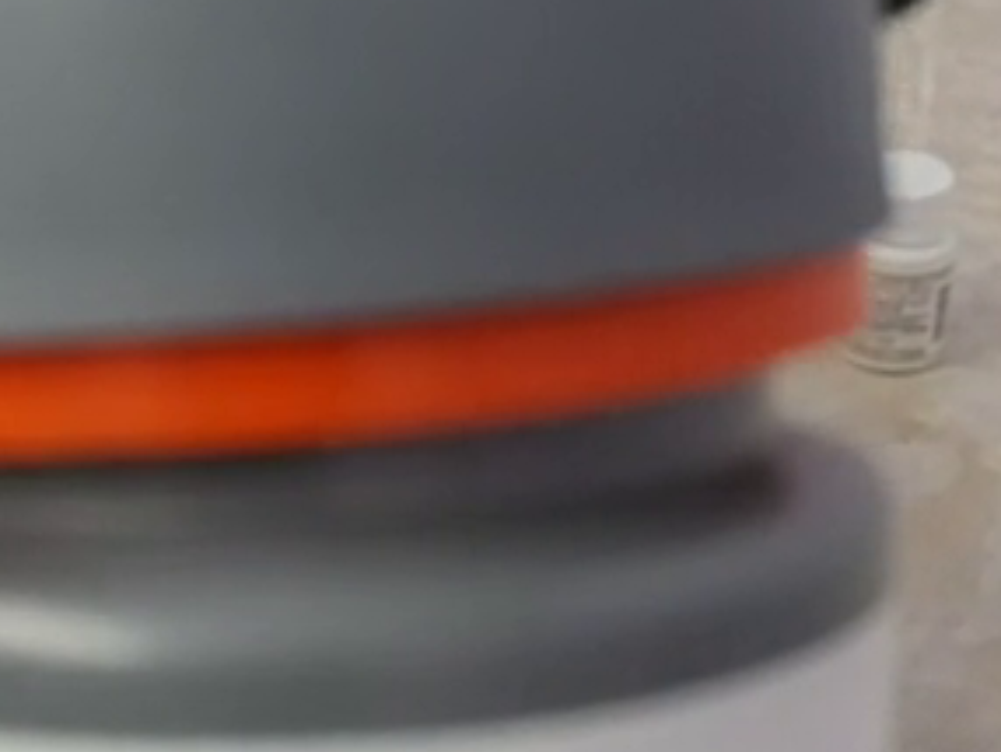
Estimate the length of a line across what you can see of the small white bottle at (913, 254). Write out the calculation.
Physical span: about 6.6 cm
Opposite edges: (890, 373), (934, 154)
Span in the image = sqrt((934 - 890)^2 + (373 - 154)^2) = 223 px
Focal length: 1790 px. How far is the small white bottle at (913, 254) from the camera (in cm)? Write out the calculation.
Depth = focal length * physical span / span in the image = 1790 * 6.6 / 223 = 53.0 cm
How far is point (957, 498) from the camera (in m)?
0.46
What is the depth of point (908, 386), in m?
0.50
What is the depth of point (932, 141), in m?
0.63
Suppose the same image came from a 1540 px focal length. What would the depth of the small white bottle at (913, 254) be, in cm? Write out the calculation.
Depth = focal length * physical span / span in the image = 1540 * 6.6 / 223 = 45.6 cm
